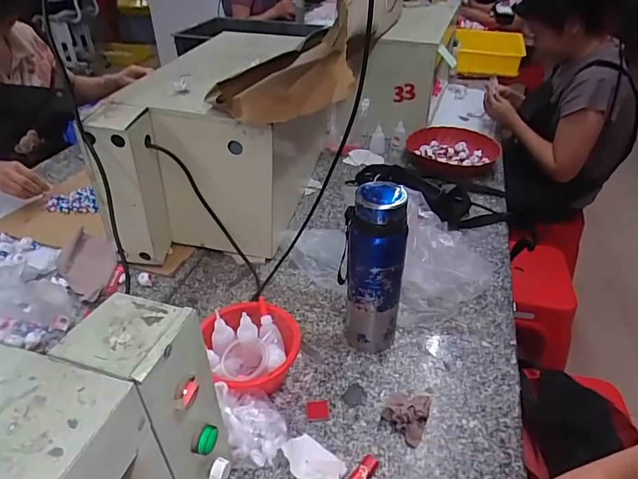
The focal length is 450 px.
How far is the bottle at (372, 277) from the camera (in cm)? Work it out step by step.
Edges: (377, 181), (375, 353)
Physical size ≈ 25.0 cm
Apparent size = √((377 - 375)² + (353 - 181)²) = 172 px
Distance = focal length × physical size / apparent size = 450 × 25.0 / 172 = 65.4 cm
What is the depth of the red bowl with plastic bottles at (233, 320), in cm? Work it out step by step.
Edges: (203, 341), (301, 341)
Physical size ≈ 14.2 cm
Apparent size = 301 - 203 = 98 px
Distance = focal length × physical size / apparent size = 450 × 14.2 / 98 = 65.2 cm
